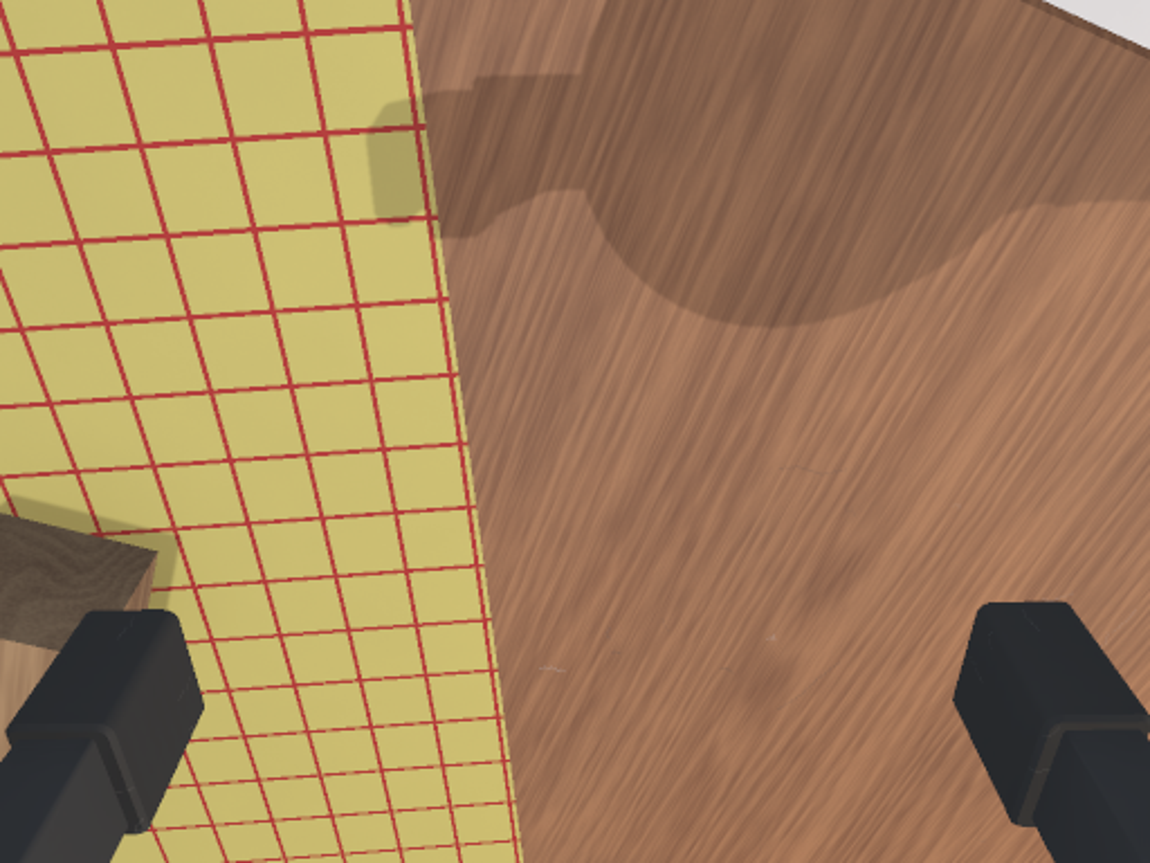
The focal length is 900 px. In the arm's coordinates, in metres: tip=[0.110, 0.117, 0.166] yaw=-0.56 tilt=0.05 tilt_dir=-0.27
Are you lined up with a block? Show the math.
Block: at (57, 596)
Where the gripper would land: (552, 287)
Gap right in the picture ≈ -0.120 m
Gap up in the picture ≈ -0.066 m
Picture right, in the arm's axes = (cos(yaw), sin(yaw)) = (cos(-0.56), sin(-0.56)) = (0.847, -0.531)
Picture up, in the arm's axes = (-sin(yaw), cos(yaw)) = (0.531, 0.847)
Move = gap right · picture right + gap up · picture up = -0.120 · (0.847, -0.531) + (-0.066) · (0.531, 0.847) = (-0.137, 0.008) m
Goal = tip + move = (0.110, 0.117) + (-0.137, 0.008) = (-0.027, 0.125) m
Length of the move = √((-0.137)² + 0.008²) = 0.137 m
Lined up (within 0.02 m)? 0.137 ≥ 0.02, so no
